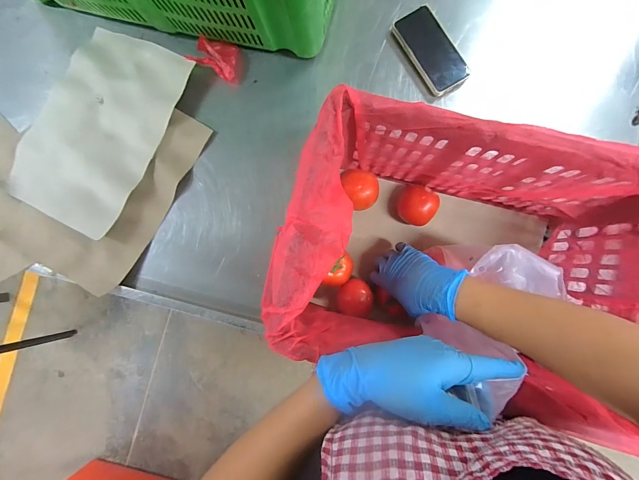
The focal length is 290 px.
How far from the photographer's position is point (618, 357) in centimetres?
22.1

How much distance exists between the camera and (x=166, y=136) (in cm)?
53.7

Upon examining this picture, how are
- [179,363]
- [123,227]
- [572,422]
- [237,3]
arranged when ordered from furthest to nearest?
1. [179,363]
2. [123,227]
3. [237,3]
4. [572,422]

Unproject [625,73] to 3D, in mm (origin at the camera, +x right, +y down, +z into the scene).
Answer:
(577, -314, 546)

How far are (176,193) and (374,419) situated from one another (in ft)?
1.642

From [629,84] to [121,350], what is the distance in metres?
1.863

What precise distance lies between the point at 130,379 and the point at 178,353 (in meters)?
0.267

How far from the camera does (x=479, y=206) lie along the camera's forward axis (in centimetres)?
48.6

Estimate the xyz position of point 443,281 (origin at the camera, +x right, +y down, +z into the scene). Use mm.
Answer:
(144, 48, 336)

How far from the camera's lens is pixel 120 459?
4.390ft

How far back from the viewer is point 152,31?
558mm

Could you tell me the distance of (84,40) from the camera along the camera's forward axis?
1.898 feet

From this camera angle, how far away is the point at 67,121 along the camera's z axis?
21.21 inches

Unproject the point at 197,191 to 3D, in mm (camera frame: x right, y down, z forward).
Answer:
(-227, -91, 543)

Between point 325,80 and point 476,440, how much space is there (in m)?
0.567

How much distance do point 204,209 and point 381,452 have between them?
0.471 meters

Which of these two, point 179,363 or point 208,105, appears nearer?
point 208,105

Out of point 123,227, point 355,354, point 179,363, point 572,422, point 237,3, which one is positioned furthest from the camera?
point 179,363

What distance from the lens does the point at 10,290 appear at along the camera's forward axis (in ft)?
4.392

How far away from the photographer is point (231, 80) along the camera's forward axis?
0.546 m

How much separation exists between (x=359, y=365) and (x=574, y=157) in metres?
0.303

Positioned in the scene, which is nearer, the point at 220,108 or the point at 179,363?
the point at 220,108

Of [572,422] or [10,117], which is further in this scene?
[10,117]
